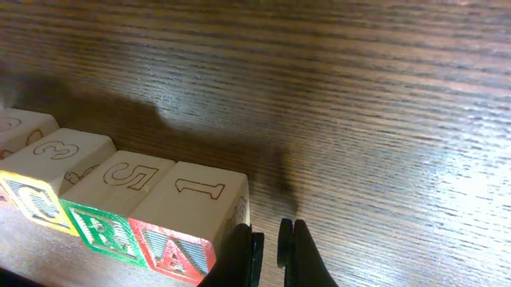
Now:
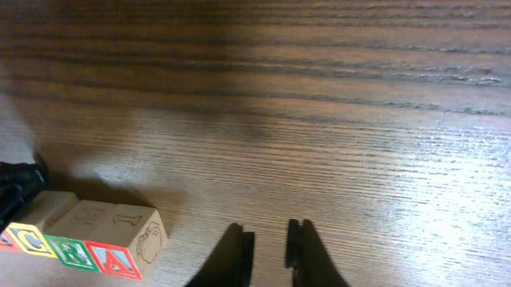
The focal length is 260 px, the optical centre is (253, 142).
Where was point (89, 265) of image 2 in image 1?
[130, 256]
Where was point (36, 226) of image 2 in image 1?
[49, 185]
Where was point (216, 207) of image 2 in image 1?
[370, 184]
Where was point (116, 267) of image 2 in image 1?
[179, 267]
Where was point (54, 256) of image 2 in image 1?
[75, 233]
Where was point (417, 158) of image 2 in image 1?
out of view
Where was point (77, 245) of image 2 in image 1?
[116, 224]
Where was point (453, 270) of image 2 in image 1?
out of view
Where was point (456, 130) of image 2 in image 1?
out of view
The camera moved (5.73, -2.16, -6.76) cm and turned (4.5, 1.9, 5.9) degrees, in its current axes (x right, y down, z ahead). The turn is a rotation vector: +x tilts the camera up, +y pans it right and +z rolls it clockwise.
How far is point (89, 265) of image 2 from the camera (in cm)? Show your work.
Match in image 1: (130, 256)
Lens distortion: small
Corrected for the turn = (130, 256) rotated by (-4.5, -1.9, -5.9) degrees = (128, 297)
Parallax in x = 128 - 89 = 39 px
Pixels from centre = 128 - 253 = -125 px
Depth = (focal length * move right - pixels from centre * move ahead) / parallax = (260 * 5.73 - (-125) * (-6.76)) / 39 = (1489.8 - 845) / 39 = 644.8 / 39 = 16.5 cm
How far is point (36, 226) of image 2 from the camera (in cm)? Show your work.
Match in image 1: (49, 185)
Lens distortion: small
Corrected for the turn = (49, 185) rotated by (-4.5, -1.9, -5.9) degrees = (37, 230)
Parallax in y = 230 - 226 = 4 px, too small to triangulate
Estimated depth ~ 15.0 cm
